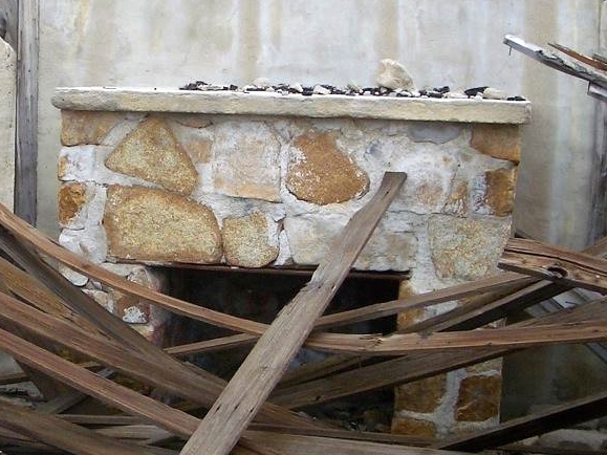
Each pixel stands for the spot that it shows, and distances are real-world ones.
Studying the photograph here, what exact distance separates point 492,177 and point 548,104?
1.17 meters

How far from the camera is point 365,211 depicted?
15.2ft

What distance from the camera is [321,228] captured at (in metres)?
4.80

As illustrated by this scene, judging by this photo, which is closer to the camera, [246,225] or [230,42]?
[246,225]

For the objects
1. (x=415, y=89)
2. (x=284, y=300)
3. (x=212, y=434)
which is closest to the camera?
(x=212, y=434)

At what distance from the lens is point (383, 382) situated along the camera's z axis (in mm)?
4321

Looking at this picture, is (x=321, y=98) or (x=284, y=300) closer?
(x=321, y=98)

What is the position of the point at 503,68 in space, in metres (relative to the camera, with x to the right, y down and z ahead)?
(0.97, -0.78, 5.75)

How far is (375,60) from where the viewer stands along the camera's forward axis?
5791 millimetres

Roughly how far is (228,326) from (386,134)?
1.07 meters

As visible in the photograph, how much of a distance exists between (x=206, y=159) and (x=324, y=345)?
1.10 m

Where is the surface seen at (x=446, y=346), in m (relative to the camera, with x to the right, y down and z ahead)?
(0.48, 0.40, 3.98)

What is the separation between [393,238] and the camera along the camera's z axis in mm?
4811

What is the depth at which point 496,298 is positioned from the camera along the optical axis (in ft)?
14.6

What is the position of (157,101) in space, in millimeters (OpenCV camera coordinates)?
(-598, -520, 4672)

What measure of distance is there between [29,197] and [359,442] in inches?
105

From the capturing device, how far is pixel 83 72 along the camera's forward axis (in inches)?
231

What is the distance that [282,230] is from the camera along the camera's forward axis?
482cm

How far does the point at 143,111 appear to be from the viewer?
473 centimetres

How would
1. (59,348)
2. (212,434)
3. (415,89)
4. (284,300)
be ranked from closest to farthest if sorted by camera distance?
(212,434), (59,348), (415,89), (284,300)

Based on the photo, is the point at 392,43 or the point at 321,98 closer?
the point at 321,98

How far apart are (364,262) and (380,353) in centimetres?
84

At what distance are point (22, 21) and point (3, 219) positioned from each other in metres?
1.68
